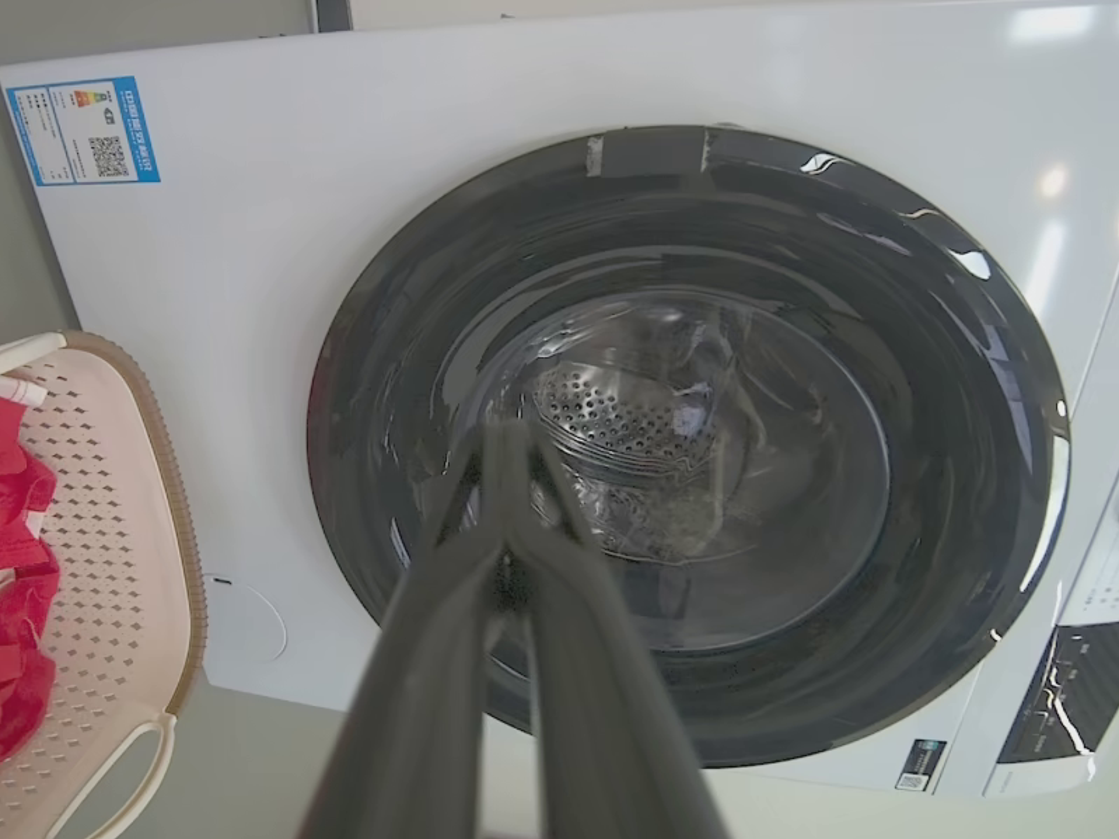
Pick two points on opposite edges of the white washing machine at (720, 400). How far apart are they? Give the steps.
Physical size ≈ 49.0 cm
Endpoints: (704, 12), (736, 766)
Size in pixels = √((736 - 704)² + (766 - 12)²) = 755 px
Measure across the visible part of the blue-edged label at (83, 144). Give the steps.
Physical size ≈ 6.2 cm
Endpoints: (77, 82), (88, 182)
Size in pixels = √((88 - 77)² + (182 - 82)²) = 101 px
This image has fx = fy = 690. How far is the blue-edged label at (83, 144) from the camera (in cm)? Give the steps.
Depth = focal length × physical size / size in pixels = 690 × 6.2 / 101 = 42.4 cm
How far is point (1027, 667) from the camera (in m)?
0.51
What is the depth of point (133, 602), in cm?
48.6
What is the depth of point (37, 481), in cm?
44.6
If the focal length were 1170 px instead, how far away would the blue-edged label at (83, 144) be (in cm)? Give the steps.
Depth = focal length × physical size / size in pixels = 1170 × 6.2 / 101 = 71.8 cm
